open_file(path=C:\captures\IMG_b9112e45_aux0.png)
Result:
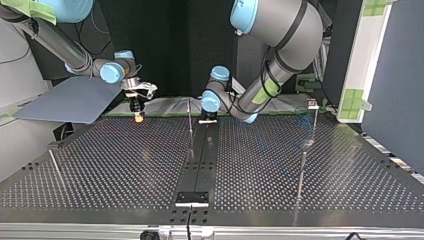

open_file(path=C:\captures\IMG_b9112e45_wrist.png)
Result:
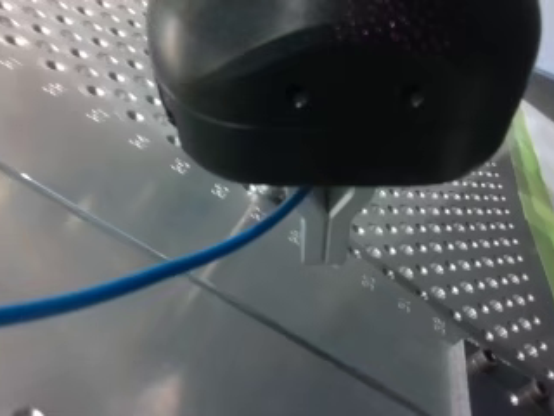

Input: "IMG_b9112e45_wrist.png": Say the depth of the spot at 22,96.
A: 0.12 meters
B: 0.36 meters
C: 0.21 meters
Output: C: 0.21 meters
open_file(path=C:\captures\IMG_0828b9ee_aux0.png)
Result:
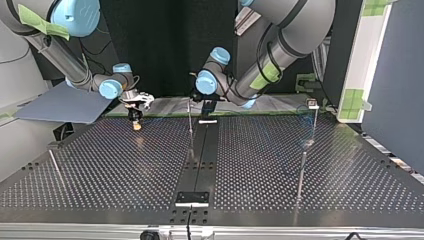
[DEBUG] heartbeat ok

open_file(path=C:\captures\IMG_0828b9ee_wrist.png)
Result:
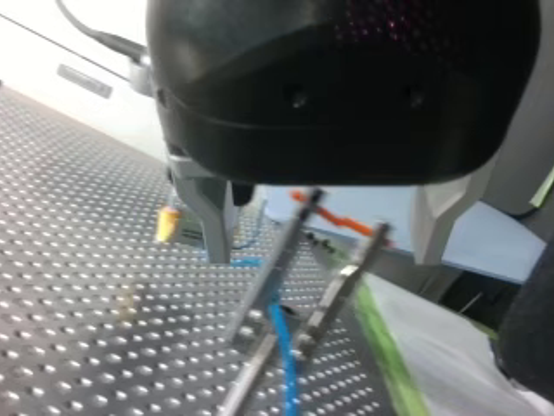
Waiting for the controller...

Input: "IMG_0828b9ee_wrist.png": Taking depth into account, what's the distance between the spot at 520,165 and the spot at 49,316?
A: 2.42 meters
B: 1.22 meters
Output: B: 1.22 meters
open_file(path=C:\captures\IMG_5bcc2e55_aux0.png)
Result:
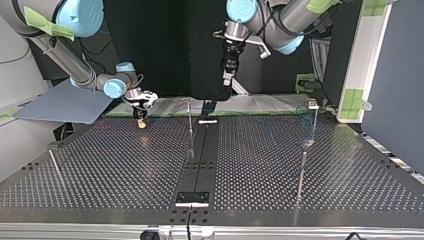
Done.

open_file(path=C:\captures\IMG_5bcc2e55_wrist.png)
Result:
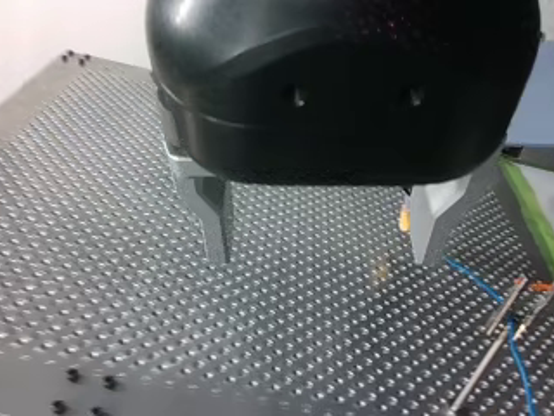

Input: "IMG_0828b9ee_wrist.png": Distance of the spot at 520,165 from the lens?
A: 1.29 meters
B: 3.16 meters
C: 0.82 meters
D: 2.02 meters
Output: A: 1.29 meters
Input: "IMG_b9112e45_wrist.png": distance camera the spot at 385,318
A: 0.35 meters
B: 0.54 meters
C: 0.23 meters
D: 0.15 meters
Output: C: 0.23 meters
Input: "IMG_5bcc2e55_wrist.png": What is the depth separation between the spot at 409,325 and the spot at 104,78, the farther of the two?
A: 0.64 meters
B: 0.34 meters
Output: B: 0.34 meters
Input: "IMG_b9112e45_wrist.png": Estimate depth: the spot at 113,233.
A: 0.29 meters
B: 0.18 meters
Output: B: 0.18 meters
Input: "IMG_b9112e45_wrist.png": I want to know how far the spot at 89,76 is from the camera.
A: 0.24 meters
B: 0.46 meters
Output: A: 0.24 meters
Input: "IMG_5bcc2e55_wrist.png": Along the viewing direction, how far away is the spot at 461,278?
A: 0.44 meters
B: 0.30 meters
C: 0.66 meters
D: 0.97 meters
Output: C: 0.66 meters
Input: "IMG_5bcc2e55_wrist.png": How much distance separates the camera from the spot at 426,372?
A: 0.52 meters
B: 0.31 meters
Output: A: 0.52 meters
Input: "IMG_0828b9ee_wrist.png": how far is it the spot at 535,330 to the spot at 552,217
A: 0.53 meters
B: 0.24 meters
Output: A: 0.53 meters
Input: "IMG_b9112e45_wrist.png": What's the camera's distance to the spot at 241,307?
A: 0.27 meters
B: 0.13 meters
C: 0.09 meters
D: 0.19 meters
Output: D: 0.19 meters
